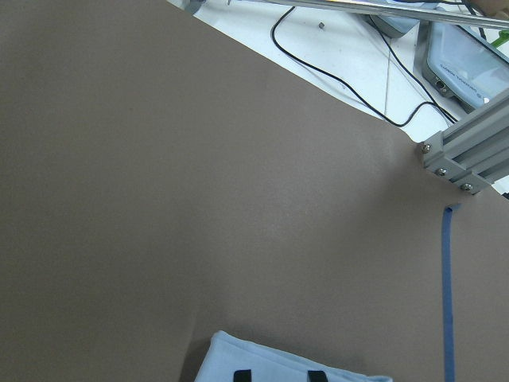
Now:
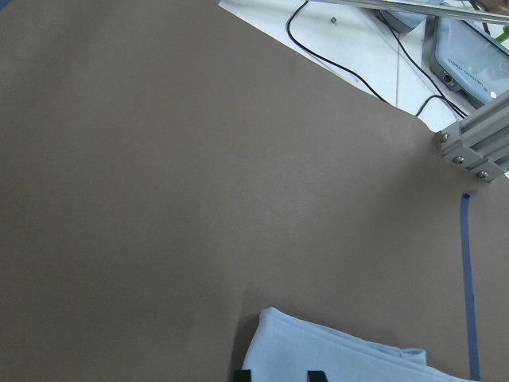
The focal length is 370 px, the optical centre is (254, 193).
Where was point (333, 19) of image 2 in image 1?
[321, 25]
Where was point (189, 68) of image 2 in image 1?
[151, 78]
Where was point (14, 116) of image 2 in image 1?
out of view
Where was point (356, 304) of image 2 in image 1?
[322, 328]
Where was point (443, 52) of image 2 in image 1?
[435, 57]
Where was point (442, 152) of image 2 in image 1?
[424, 164]
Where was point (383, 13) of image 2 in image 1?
[374, 18]
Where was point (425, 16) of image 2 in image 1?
[417, 21]
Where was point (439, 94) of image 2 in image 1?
[431, 100]
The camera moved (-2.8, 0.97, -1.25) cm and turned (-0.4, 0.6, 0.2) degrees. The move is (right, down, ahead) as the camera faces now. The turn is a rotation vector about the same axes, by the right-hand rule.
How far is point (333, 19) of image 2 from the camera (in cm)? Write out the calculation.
In image 1: (321, 25)
Lens distortion: small
With the camera's turn undone = (321, 25) rotated by (0.4, -0.6, -0.2) degrees = (317, 22)
Parallax in x = 317 − 333 = -16 px
Pixels from centre = 317 − 254 = 63 px
Depth = (focal length × move right − pixels from centre × move ahead) ÷ parallax = (370 × (-2.8) − 63 × (-1.25)) ÷ (-16) = (-1036 − (-78.75)) ÷ (-16) = -957.25 ÷ (-16) = 59.8 cm
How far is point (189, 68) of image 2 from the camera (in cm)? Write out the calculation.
In image 1: (151, 78)
Lens distortion: small
With the camera's turn undone = (151, 78) rotated by (0.4, -0.6, -0.2) degrees = (146, 75)
Parallax in x = 146 − 189 = -43 px
Pixels from centre = 146 − 254 = -108 px
Depth = (focal length × move right − pixels from centre × move ahead) ÷ parallax = (370 × (-2.8) − (-108) × (-1.25)) ÷ (-43) = (-1036 − 135) ÷ (-43) = -1171 ÷ (-43) = 27.2 cm
